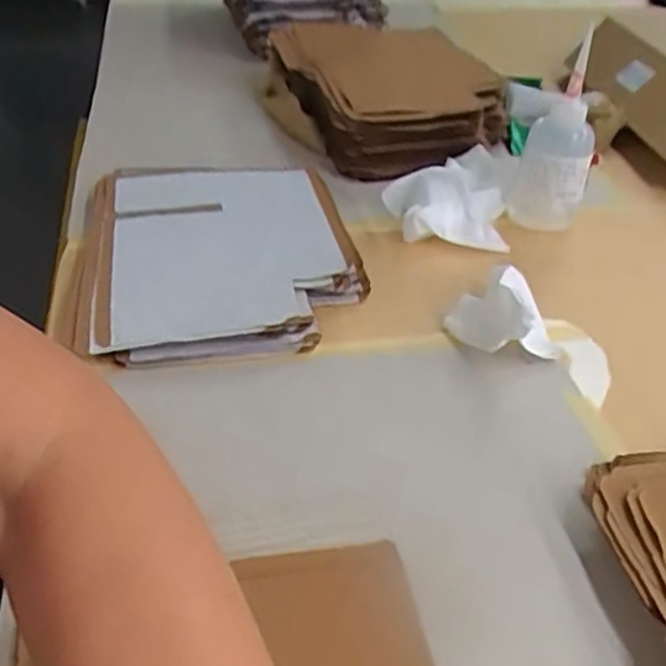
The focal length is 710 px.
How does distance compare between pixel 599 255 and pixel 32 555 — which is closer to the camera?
pixel 32 555

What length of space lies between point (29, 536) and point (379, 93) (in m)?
0.704

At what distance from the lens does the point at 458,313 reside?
1.709 ft

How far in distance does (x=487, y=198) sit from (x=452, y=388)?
23.2cm

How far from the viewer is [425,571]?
0.395m

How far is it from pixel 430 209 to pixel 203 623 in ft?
1.566

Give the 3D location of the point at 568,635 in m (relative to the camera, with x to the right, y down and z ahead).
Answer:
(0.121, 0.155, 0.361)

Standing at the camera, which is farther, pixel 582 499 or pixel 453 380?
pixel 453 380

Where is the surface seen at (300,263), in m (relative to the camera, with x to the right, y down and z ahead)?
(-0.025, -0.054, 0.544)

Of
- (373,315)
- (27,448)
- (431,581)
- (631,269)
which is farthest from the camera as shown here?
(631,269)

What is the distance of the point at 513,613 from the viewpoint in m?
0.377

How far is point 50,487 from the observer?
0.716 feet

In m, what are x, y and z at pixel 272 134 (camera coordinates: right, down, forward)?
(-0.066, -0.219, 0.779)

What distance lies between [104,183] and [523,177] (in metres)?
0.368

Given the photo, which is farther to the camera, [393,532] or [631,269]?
[631,269]

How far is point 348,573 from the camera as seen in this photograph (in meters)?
0.374

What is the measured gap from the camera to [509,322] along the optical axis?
47.1 cm

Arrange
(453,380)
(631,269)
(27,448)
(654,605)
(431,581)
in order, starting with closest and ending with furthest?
1. (27,448)
2. (654,605)
3. (431,581)
4. (453,380)
5. (631,269)

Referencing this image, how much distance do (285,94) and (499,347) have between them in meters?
0.441

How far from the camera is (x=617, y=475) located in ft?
1.331

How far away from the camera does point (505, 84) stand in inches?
30.27

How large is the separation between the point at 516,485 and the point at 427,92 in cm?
44.6

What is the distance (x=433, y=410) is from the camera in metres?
0.486
